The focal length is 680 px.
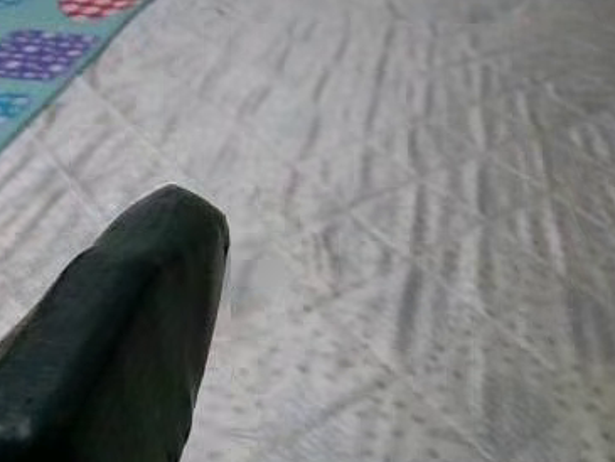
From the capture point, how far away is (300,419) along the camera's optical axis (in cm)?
49.0

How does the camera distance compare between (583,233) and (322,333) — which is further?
(583,233)

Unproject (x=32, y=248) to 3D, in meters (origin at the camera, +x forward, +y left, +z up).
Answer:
(0.641, 0.236, -0.015)

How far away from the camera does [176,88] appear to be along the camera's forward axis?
2.857ft

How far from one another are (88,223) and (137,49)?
0.377 m

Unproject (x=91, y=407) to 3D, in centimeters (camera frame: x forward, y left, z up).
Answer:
(6.4, 1.8, -1.5)

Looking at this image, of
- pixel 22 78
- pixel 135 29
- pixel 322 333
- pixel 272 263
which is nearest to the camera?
pixel 322 333

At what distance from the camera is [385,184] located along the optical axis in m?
0.705

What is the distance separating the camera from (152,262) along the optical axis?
78 millimetres

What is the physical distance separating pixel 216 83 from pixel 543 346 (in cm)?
53.3

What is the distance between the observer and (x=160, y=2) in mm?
1093

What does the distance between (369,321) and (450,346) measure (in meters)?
0.067

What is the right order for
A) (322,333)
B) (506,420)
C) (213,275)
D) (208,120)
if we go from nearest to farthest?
(213,275) → (506,420) → (322,333) → (208,120)

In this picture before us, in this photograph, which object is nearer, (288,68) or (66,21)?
(288,68)

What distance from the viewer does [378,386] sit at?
20.00 inches

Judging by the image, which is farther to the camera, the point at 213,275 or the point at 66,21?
the point at 66,21

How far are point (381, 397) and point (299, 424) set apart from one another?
6.1cm

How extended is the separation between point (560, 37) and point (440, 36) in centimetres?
18.4

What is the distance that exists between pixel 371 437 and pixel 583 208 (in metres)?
0.347

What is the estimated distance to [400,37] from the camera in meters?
0.993

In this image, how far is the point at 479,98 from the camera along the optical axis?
851mm

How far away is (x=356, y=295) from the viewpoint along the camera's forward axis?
0.582 metres

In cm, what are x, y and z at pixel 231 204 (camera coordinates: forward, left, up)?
(68.2, 7.2, 2.5)
